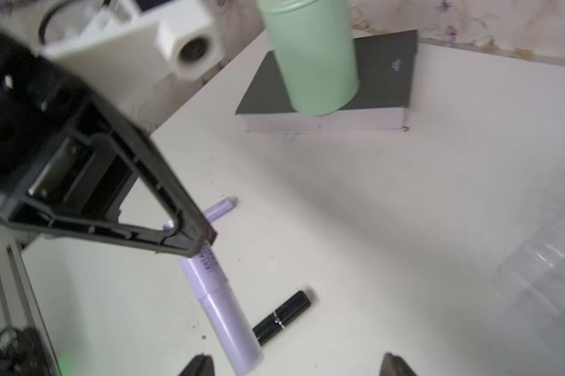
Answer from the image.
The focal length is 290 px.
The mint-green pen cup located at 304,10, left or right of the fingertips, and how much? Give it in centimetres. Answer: right 1.0
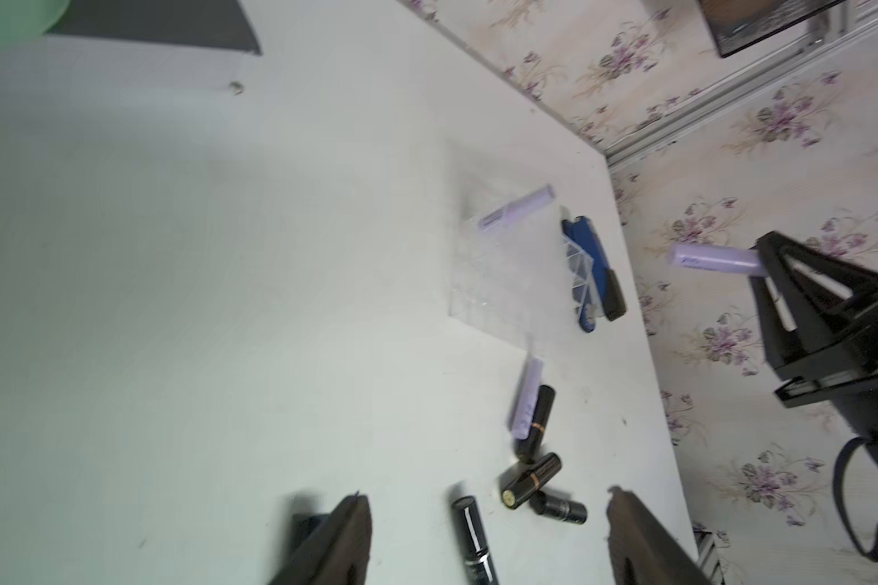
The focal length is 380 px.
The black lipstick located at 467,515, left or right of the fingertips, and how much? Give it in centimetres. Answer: left 1.9
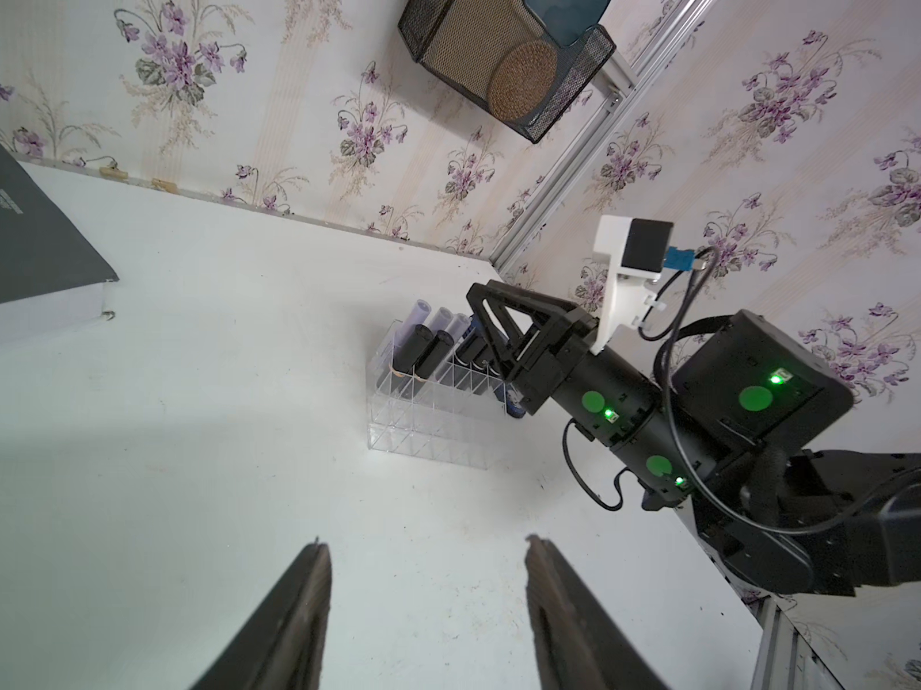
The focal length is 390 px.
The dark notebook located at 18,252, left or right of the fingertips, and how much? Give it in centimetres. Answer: left 27.5
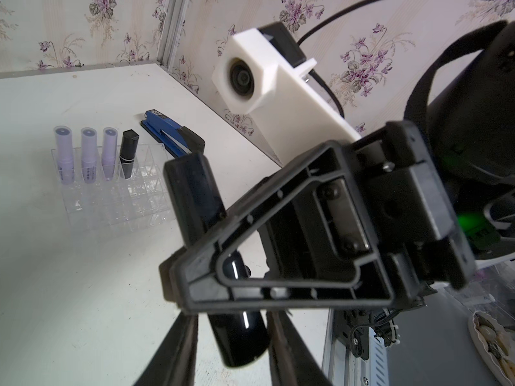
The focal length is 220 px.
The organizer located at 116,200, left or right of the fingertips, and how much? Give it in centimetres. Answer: left 18.3
